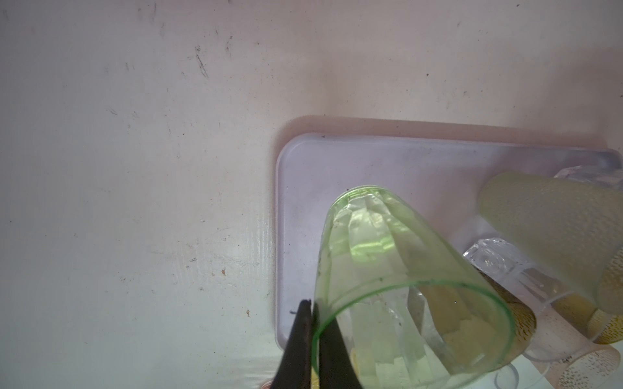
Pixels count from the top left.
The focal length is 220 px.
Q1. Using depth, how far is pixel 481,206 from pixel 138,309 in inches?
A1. ~16.2 inches

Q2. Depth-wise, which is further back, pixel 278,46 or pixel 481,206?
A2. Pixel 481,206 is the farther one.

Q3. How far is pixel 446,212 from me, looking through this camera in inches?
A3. Its depth is about 9.8 inches.

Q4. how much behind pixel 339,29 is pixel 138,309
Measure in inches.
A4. Approximately 2.9 inches.

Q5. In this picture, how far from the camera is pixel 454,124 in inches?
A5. Its depth is about 8.5 inches.

